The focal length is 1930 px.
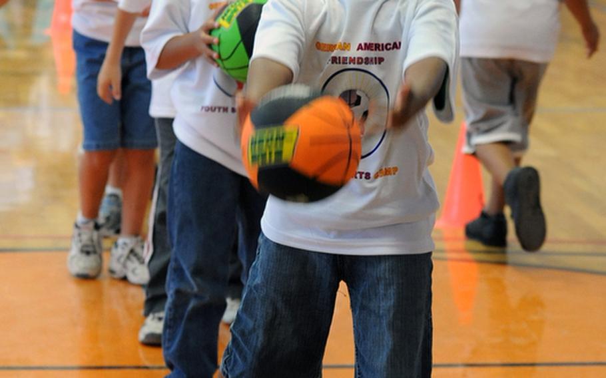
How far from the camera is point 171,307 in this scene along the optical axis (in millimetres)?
4764

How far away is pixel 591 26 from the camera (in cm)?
756

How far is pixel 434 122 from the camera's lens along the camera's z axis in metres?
11.4

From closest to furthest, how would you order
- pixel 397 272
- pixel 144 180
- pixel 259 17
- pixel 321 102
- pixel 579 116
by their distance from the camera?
pixel 321 102 → pixel 397 272 → pixel 259 17 → pixel 144 180 → pixel 579 116

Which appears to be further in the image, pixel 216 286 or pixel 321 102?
pixel 216 286

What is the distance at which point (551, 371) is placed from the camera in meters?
5.35

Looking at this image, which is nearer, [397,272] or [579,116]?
[397,272]

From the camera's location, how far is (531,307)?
626 cm

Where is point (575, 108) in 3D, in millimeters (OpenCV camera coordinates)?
(1662, -490, 11802)

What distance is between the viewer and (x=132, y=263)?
6.45m

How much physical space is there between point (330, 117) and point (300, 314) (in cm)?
76

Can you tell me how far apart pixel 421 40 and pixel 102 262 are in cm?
352

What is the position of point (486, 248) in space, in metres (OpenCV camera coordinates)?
(0.70, 0.23, 7.39)

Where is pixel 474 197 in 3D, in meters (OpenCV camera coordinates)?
(0.76, 0.04, 8.54)

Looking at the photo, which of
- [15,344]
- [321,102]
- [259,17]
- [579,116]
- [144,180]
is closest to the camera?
[321,102]

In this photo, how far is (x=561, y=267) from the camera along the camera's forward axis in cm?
700

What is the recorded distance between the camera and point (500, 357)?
18.0 feet

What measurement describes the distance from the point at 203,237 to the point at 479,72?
2829mm

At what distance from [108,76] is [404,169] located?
2.01 meters

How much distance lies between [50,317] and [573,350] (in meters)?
1.57

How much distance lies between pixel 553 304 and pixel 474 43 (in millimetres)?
1253

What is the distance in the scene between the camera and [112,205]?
7.42 meters

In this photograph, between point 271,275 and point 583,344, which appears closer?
point 271,275
